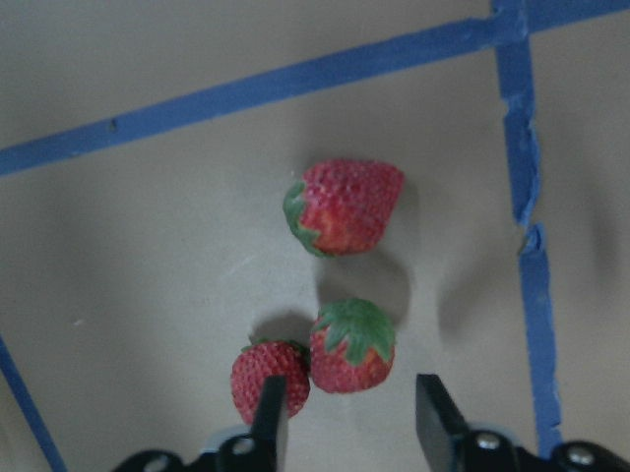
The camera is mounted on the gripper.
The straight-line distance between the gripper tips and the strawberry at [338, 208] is 2.8 inches.
